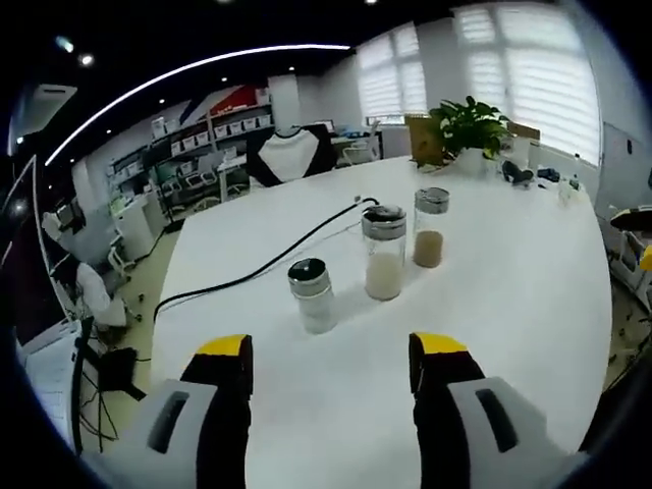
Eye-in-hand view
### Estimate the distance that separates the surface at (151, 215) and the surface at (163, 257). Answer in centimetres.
107.0 centimetres

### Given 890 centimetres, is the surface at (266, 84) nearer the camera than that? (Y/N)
Y

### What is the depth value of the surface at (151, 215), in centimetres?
246.9 centimetres

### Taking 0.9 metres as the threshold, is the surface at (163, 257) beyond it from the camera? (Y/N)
Y

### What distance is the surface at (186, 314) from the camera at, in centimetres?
29.2 centimetres

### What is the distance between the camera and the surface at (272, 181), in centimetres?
102.3 centimetres

